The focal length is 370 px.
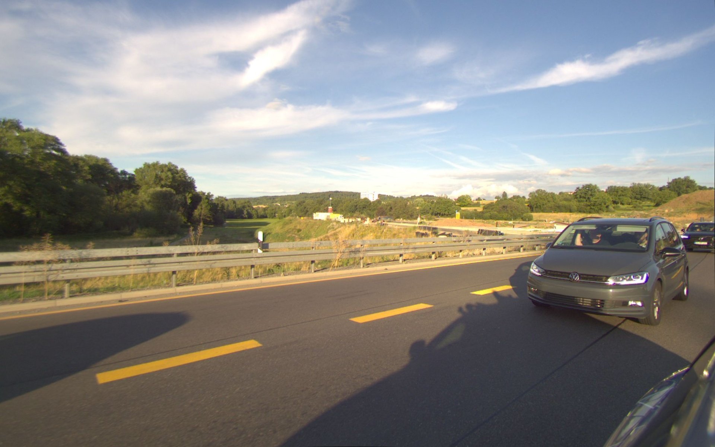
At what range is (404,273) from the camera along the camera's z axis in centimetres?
1093

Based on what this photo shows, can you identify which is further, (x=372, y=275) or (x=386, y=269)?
(x=386, y=269)

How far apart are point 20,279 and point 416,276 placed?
342 inches

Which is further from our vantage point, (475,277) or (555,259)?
(475,277)

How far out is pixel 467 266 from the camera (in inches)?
499

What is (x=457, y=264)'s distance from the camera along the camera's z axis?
43.8 feet

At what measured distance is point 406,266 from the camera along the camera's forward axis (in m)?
12.6

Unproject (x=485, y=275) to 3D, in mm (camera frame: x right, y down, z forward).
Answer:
(3844, 1551, 10681)

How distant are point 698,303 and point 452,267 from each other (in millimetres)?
6436

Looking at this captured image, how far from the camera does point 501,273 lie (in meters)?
11.1

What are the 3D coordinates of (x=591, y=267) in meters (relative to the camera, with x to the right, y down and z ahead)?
(3.69, 0.72, 5.70)

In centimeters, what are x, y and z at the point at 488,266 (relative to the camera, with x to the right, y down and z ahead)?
(475, 157, 1293)

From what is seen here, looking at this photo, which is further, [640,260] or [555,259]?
[555,259]

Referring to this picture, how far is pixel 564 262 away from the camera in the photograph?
5985 mm

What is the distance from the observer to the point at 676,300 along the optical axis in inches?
281

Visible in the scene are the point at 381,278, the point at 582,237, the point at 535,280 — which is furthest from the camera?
the point at 381,278

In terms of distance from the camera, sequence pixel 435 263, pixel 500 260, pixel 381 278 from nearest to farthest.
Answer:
pixel 381 278, pixel 435 263, pixel 500 260

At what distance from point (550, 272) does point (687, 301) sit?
323cm

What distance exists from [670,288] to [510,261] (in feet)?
28.5

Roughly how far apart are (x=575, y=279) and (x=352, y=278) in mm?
5496

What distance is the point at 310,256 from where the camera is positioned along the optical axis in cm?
1083

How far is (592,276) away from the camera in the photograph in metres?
5.60

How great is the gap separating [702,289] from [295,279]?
9545mm
